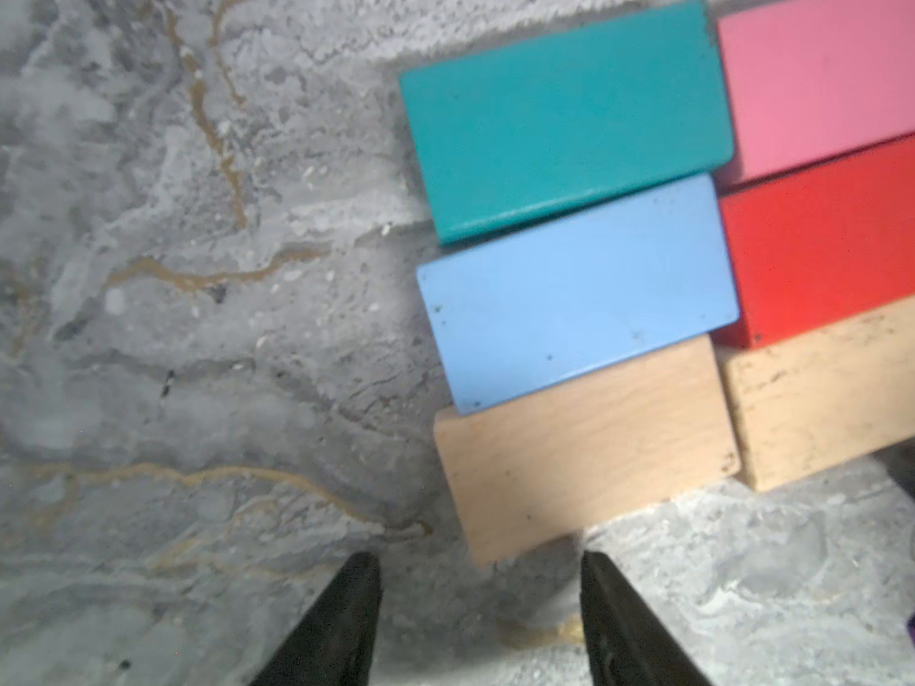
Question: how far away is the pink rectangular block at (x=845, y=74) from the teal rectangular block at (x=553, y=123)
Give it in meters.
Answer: It comes to 0.059m.

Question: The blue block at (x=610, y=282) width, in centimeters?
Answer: I'd put it at 2.8cm.

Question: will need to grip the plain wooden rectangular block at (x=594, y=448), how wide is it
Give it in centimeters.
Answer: I'd estimate 2.9cm.

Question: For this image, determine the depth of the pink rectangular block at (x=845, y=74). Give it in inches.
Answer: 3.1in.

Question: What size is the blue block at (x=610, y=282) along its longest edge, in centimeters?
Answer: It's about 5.9cm long.

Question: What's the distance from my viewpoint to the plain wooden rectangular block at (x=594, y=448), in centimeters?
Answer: Looks like 8.3cm.

